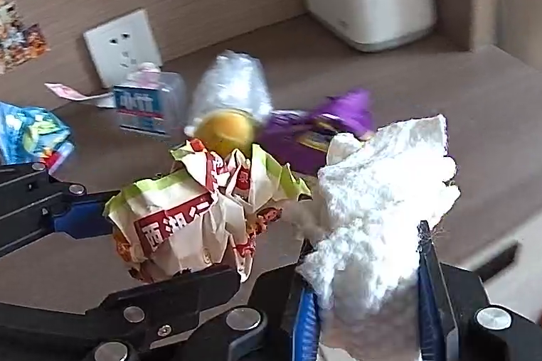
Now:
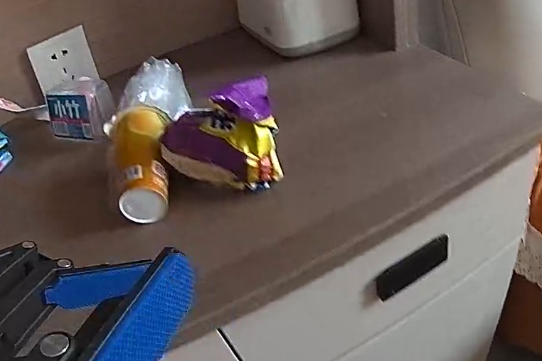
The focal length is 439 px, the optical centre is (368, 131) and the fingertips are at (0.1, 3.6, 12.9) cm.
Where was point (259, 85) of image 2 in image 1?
[360, 100]
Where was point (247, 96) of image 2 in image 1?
[351, 112]
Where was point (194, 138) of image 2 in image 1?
[293, 151]
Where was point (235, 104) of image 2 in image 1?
[341, 121]
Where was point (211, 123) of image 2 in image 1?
[311, 136]
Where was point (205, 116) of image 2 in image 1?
[300, 126]
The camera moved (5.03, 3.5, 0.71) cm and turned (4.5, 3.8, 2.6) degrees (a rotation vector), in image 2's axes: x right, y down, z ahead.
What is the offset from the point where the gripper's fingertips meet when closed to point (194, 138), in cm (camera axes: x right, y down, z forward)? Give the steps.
Same point in image 1: (293, 151)
Lens distortion: too large to triangulate
Depth by eye ≈ 29.3 cm
Right of the camera ≈ -12.3 cm
Down from the camera ≈ 0.5 cm
Offset = (right, down, depth) - fingertips = (-12.3, 0.5, 29.3) - (0.1, 3.6, 12.9) = (-12.4, -3.1, 16.4) cm
Would the fingertips close on that exact spot? no
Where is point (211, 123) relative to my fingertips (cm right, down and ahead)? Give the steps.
Same point in image 1: (311, 136)
Lens distortion: too large to triangulate
Depth by eye ≈ 28.9 cm
Right of the camera ≈ -10.9 cm
Down from the camera ≈ -0.6 cm
Offset = (right, down, depth) - fingertips = (-10.9, -0.6, 28.9) - (0.1, 3.6, 12.9) = (-11.0, -4.2, 16.0) cm
Would the fingertips close on that exact spot? no
